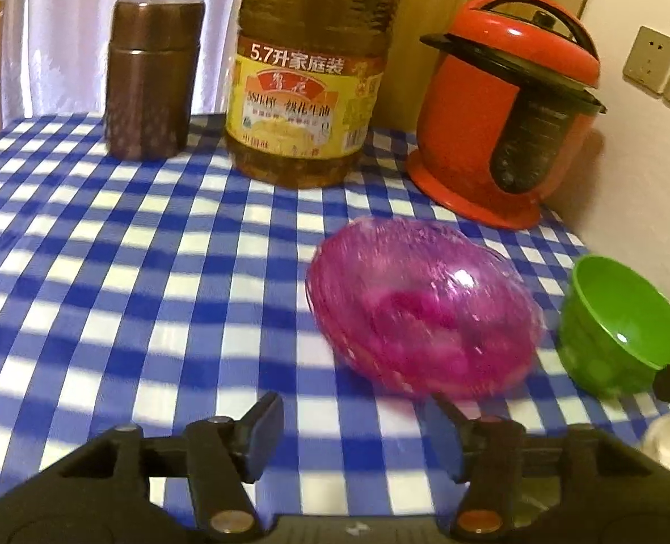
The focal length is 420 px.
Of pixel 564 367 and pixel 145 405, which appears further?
pixel 564 367

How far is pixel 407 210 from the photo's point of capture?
49.2 cm

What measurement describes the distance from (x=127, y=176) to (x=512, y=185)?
442 millimetres

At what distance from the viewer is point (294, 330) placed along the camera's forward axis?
0.319 m

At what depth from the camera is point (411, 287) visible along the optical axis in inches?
14.39

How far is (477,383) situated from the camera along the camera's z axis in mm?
260

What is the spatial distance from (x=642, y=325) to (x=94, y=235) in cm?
54.9

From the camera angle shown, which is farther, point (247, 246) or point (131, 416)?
point (247, 246)

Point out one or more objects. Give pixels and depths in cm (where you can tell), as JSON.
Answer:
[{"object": "green bowl", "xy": [623, 324], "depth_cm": 36.5}, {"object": "large oil jug", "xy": [311, 80], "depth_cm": 38.6}, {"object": "brown metal canister", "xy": [152, 80], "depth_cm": 41.6}, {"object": "blue-and-white checked tablecloth", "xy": [84, 279], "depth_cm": 31.0}, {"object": "pink glass bowls", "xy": [424, 307]}, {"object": "red electric pressure cooker", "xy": [504, 114], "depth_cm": 40.7}]

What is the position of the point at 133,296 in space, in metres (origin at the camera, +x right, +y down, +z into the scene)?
(-0.161, 0.018, 0.310)

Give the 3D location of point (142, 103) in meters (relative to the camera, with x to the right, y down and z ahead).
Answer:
(-0.225, -0.198, 0.429)

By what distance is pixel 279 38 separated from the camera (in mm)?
362

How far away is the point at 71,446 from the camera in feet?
0.680

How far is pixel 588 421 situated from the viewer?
299mm

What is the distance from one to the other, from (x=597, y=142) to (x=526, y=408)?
1.457ft

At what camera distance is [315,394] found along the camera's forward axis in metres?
0.279

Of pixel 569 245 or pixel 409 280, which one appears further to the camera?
pixel 569 245

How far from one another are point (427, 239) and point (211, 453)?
1.045 feet
